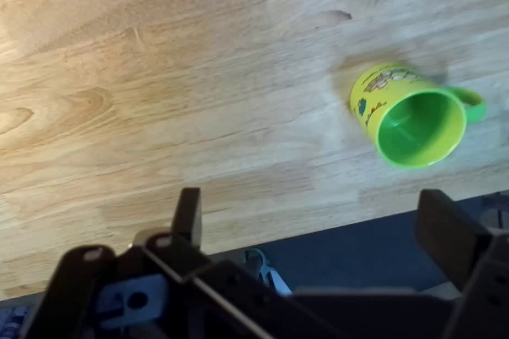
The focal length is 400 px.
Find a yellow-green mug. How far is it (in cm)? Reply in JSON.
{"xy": [415, 114], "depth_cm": 45.8}
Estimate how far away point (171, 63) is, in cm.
44.2
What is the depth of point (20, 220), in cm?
53.9
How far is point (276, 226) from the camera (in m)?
0.555
